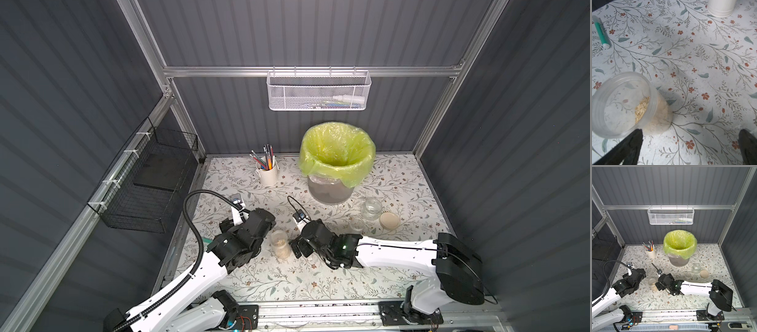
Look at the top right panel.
Camera distance of the spot at <621, 19>, in millimetres? A rough figure will do. Digits only.

351

What depth would a depth sensor at the camera report for the spot at <729, 31>, in millimetres? A rough figure will do. Digits only.

279

Depth-wise, which is further back, the spot at <717, 92> or the spot at <592, 37>?

spot at <592, 37>

Is the spot at <667, 50> or the spot at <673, 153> the nearer one?

spot at <673, 153>

Does the gap between the lens and the spot at <662, 133> exceed 300 mm?

Nope

So how far is the spot at <662, 133> from the spot at <717, 92>, in millimetres? A rough figure will do. Digits only.

143

